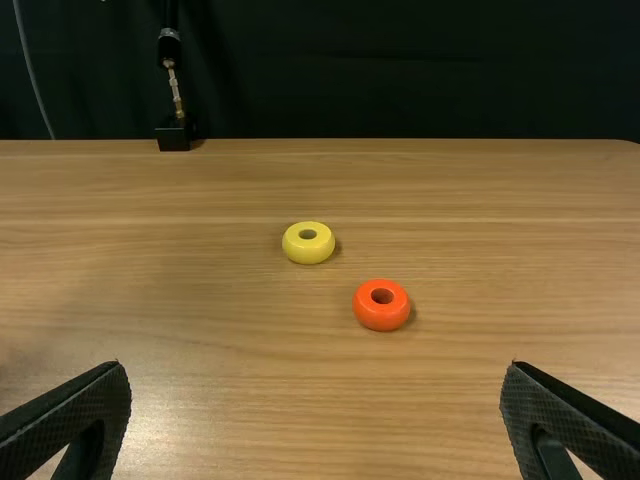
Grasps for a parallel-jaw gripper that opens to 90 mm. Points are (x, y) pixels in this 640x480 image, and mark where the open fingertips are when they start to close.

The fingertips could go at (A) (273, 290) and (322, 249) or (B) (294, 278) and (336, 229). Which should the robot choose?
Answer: B

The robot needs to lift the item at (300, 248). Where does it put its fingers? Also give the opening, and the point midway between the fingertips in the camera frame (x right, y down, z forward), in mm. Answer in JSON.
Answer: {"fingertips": [[271, 250], [344, 248]], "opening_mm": 69, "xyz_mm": [-5, 7, 367]}

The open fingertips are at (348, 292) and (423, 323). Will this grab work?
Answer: Yes

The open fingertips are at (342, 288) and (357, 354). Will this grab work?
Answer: No

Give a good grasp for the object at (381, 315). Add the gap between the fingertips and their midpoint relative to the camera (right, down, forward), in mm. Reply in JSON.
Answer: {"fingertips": [[339, 305], [422, 318]], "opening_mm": 63, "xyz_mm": [52, 54, 301]}

